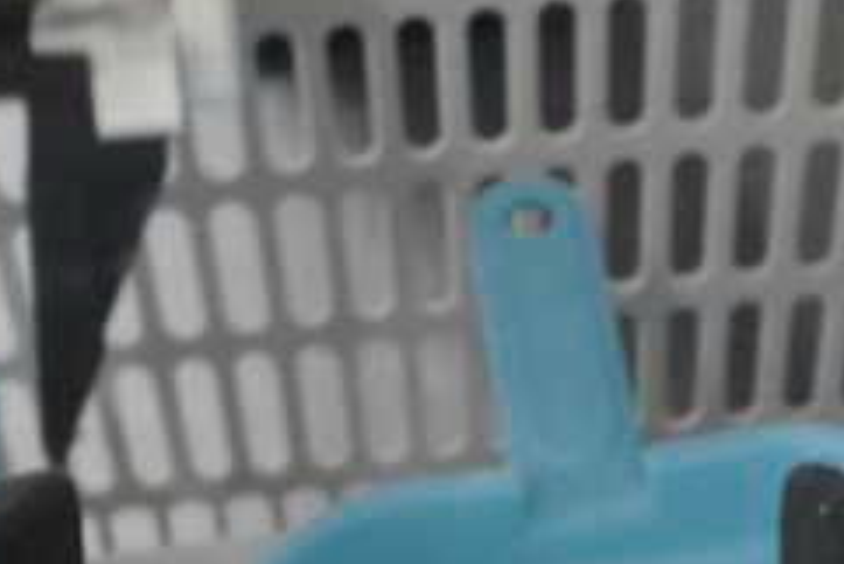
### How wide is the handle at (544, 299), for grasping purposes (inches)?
0.9in

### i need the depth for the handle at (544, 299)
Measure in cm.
43.8cm

